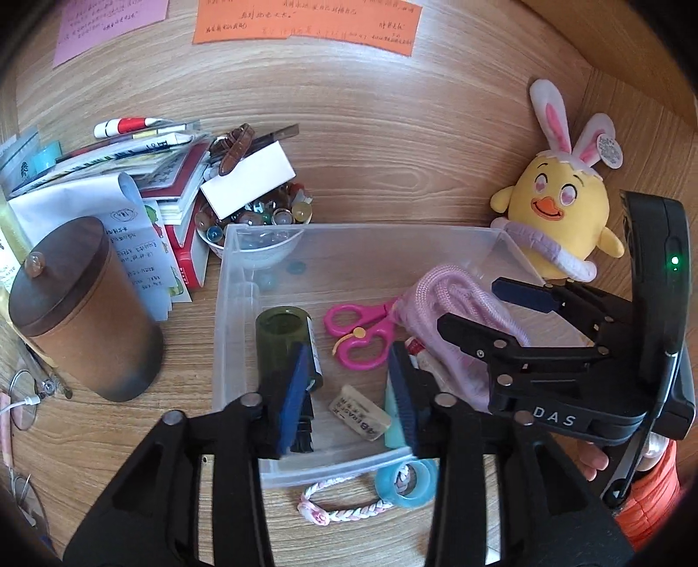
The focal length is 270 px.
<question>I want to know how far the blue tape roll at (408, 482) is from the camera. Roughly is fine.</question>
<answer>0.13 metres</answer>
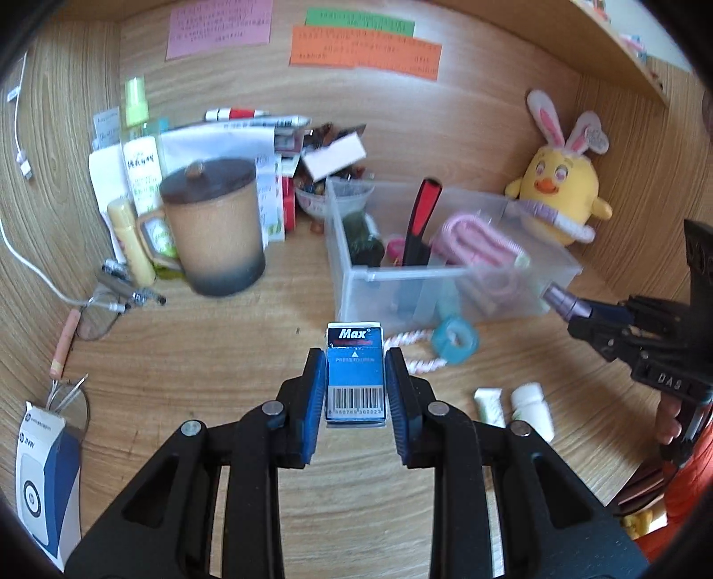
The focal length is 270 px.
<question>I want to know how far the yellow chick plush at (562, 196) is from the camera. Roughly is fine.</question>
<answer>0.32 metres</answer>
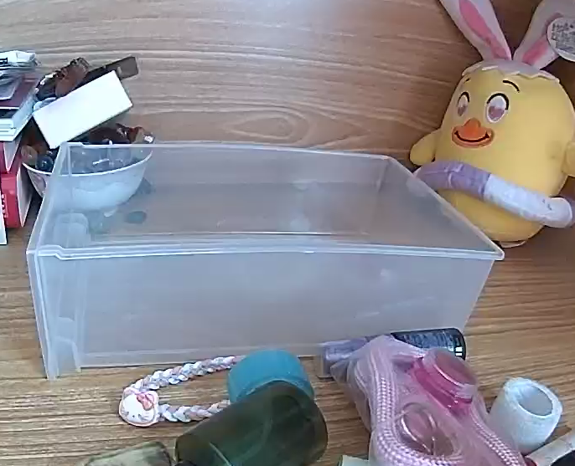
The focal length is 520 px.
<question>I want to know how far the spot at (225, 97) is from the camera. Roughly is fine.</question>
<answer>0.48 metres</answer>
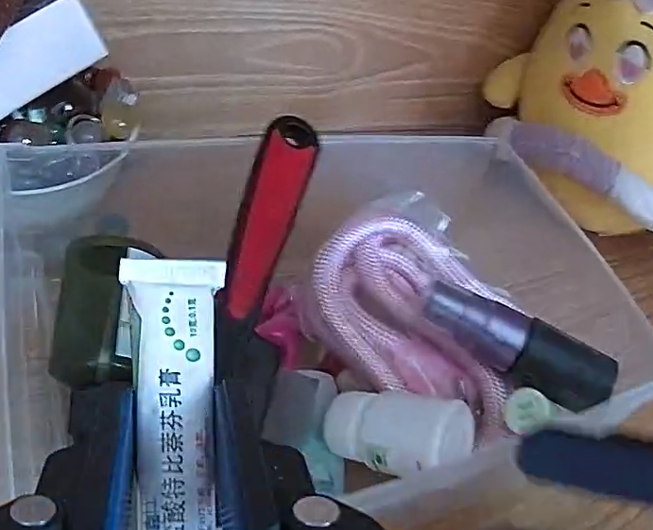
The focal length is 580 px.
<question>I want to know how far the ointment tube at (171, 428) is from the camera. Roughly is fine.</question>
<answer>0.11 metres</answer>
